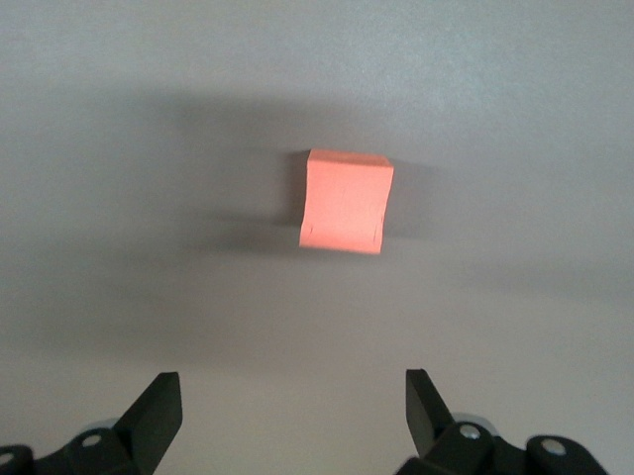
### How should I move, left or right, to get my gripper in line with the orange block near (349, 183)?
Right.

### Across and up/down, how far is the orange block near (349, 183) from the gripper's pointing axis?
3.3 cm right, then 8.6 cm up.

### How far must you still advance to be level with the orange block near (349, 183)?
Approx. 12.3 cm.

